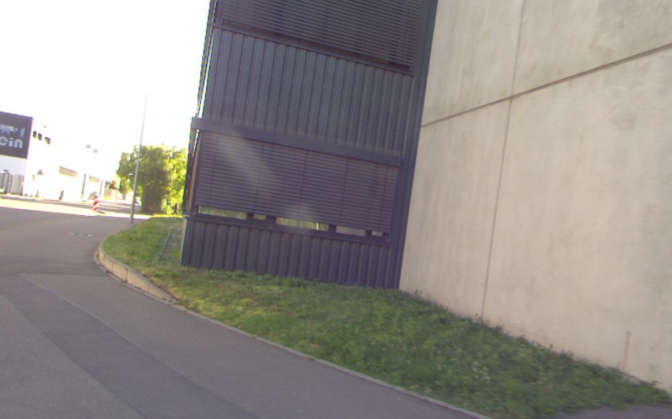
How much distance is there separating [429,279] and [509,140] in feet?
10.4

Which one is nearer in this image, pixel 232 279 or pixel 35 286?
pixel 35 286

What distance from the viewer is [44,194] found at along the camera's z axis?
67.7 metres

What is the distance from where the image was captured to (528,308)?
287 inches

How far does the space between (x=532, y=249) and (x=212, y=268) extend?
6.02 meters

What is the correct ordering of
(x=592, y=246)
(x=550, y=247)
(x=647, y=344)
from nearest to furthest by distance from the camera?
(x=647, y=344) → (x=592, y=246) → (x=550, y=247)

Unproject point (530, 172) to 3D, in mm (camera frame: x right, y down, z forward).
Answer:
(2771, -506, 7674)

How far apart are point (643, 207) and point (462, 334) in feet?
8.65

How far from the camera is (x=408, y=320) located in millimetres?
7650

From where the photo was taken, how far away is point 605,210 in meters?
6.16

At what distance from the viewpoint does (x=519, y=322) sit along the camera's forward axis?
24.4 feet

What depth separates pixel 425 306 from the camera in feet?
31.6

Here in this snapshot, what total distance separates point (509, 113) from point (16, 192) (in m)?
62.9

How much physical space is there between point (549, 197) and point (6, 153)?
64.5m

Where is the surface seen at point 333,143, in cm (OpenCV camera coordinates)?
(-3, -130, 1120)

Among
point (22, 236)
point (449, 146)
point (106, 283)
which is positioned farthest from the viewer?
point (22, 236)

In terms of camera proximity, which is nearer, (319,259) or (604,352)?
(604,352)

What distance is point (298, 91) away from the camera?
11026mm

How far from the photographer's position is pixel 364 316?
25.0ft

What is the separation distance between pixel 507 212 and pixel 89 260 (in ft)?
28.9

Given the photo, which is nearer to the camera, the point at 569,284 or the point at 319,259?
the point at 569,284

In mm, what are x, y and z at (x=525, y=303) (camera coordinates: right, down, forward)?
(2602, 1235, 7352)

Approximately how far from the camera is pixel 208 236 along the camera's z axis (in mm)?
10593
